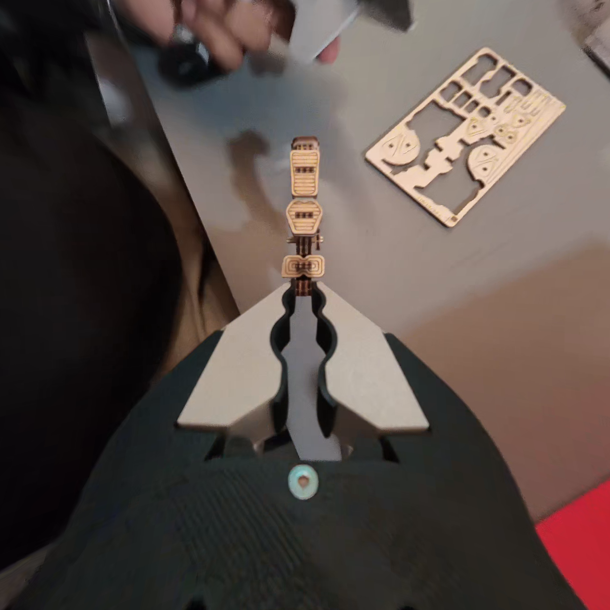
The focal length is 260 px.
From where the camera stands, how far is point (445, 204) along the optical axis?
204 mm

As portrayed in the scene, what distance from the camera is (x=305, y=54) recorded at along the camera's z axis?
16.7 cm

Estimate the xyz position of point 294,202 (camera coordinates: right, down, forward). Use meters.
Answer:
(-0.005, -0.052, 0.130)

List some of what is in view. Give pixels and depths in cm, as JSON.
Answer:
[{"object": "wooden parts sheet", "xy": [462, 138], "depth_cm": 21.5}, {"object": "grey table", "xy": [412, 297], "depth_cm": 18.8}, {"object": "wooden model", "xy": [305, 204], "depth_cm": 12.9}]

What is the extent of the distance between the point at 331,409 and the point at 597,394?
22.4 cm

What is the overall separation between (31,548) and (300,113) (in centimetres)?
36.9

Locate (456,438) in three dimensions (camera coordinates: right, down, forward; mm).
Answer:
(36, 32, 61)

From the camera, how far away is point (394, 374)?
0.254ft

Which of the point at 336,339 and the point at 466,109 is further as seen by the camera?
the point at 466,109

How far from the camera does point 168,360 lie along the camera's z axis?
20.1cm

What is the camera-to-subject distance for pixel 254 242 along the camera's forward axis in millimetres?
192

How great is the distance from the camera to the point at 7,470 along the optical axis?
136 millimetres

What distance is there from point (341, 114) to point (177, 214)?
0.532 ft

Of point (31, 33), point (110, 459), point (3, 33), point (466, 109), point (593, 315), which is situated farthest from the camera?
point (3, 33)

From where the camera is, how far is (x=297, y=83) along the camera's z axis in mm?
224

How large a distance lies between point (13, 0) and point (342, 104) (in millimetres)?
248

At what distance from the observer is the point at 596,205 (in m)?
0.207

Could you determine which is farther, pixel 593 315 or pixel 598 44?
pixel 598 44
